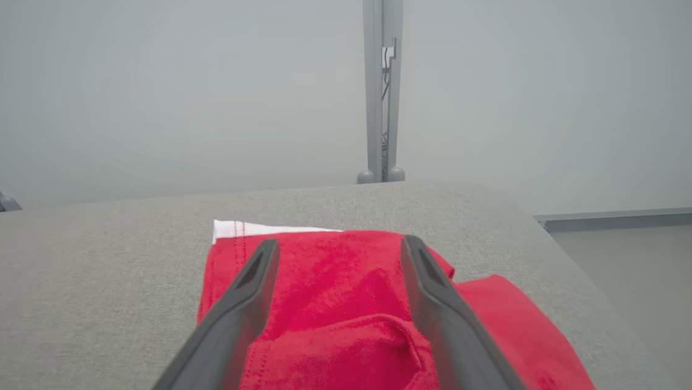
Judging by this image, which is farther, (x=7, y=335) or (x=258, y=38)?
(x=258, y=38)

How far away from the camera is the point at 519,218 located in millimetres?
359

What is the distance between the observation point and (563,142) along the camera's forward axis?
656 mm

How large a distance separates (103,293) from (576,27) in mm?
797

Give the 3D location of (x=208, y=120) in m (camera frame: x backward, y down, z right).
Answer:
(-0.640, -0.156, -0.291)

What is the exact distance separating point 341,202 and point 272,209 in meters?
0.09

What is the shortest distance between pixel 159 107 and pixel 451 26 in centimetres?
58.9

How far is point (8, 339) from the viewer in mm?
230

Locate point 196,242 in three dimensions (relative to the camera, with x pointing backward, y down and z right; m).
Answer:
(-0.338, 0.055, -0.173)

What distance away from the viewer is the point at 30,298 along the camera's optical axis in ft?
0.90

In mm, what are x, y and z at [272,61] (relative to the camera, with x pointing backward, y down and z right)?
(-590, -253, -141)

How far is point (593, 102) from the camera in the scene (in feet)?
2.01

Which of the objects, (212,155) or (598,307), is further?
(212,155)

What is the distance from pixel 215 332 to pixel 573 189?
33.68 inches

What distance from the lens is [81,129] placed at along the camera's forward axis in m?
0.64

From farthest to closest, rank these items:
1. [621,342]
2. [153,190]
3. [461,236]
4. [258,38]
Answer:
[153,190] > [258,38] > [461,236] > [621,342]

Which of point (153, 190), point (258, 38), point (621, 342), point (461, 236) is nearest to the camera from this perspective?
point (621, 342)

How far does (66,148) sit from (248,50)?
493mm

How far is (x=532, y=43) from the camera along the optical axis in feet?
1.87

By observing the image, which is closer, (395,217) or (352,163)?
(395,217)

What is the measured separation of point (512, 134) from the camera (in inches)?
25.68

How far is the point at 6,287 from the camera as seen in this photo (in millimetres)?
291

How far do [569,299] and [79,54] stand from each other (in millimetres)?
852
